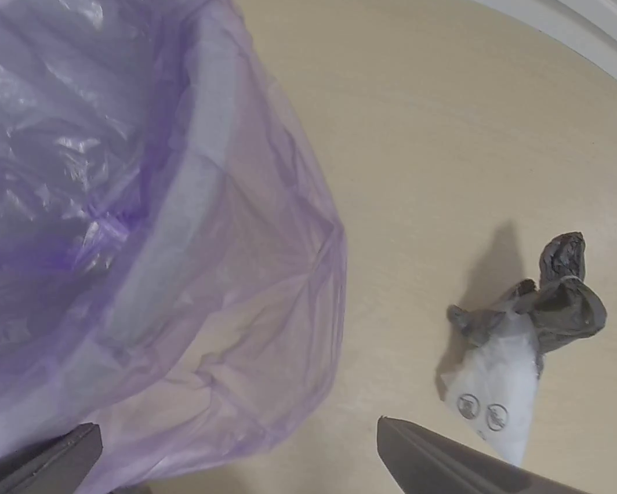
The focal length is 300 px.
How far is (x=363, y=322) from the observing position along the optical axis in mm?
302

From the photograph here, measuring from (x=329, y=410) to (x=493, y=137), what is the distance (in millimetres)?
381

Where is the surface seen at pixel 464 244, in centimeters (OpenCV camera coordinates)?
(17.5, -0.4, 33.1)

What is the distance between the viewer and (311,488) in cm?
26.1

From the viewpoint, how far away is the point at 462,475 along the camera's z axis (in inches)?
2.31

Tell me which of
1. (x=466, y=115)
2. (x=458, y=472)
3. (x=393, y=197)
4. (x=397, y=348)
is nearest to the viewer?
(x=458, y=472)

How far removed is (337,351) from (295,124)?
249 millimetres

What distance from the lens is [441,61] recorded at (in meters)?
0.385

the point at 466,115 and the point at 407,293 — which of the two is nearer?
the point at 407,293

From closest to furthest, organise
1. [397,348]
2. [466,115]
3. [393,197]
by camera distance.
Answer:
[397,348] → [393,197] → [466,115]

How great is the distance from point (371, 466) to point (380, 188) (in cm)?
29.4

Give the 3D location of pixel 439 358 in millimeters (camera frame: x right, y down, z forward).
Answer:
(142, 112, 303)

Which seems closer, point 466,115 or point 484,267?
point 484,267

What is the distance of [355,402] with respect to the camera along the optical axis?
285 mm

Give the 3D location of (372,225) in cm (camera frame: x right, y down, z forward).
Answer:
(6.8, -2.3, 32.4)

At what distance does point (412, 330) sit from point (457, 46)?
404 mm

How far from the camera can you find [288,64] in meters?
0.360

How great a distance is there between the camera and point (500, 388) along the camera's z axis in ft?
0.784

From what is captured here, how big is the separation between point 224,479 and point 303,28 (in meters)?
0.565

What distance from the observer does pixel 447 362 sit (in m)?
0.303

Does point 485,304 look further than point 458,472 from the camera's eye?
Yes

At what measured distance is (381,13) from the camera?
39.6 cm

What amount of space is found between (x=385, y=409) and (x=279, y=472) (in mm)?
127
